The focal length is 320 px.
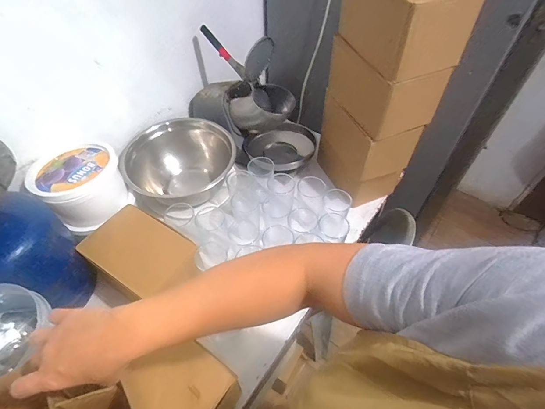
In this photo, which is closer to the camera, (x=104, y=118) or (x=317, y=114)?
(x=104, y=118)

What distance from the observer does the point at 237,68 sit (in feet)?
2.748

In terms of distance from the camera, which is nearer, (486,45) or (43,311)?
(43,311)

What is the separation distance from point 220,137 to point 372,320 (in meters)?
0.684

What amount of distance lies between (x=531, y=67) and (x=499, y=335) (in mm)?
963

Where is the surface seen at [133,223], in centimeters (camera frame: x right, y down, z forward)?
(-28.1, 3.8, 63.7)

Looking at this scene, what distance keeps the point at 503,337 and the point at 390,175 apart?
70.9 cm

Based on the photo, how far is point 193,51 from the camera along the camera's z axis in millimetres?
916

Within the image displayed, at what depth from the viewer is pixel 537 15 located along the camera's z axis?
662 millimetres

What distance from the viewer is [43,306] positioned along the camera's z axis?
18.03 inches

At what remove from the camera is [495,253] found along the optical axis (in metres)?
0.223

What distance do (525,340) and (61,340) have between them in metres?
0.389

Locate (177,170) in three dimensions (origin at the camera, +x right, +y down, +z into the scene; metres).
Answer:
(-0.267, -0.094, 0.884)

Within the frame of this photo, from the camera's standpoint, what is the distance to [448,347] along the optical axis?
21.7cm

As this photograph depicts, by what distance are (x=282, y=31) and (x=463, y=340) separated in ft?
3.579

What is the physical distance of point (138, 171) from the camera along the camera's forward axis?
30.93 inches

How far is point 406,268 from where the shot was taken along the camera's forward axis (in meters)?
0.261

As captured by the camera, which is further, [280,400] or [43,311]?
[280,400]

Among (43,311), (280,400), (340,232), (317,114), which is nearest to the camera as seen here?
(43,311)

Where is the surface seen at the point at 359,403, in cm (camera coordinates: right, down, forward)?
(6.6, 15.1, 23.9)

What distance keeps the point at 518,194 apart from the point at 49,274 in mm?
2324

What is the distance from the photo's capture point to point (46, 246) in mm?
573

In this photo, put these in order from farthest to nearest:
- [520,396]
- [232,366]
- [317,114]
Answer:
[317,114]
[232,366]
[520,396]
